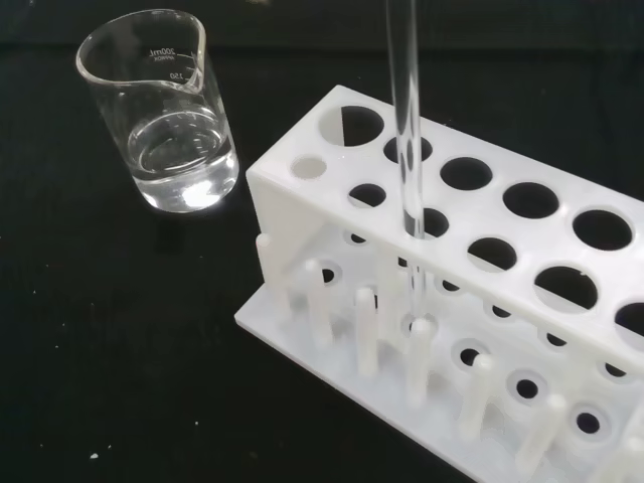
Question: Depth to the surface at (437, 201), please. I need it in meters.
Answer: 0.250m

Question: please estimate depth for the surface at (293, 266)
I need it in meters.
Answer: 0.329m

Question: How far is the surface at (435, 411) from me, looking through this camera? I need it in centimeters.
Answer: 28.0cm

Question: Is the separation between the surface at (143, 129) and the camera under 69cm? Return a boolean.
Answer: True

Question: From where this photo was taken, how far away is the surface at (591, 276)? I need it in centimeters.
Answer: 22.2cm

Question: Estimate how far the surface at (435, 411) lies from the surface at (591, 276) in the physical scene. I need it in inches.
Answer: 3.9in

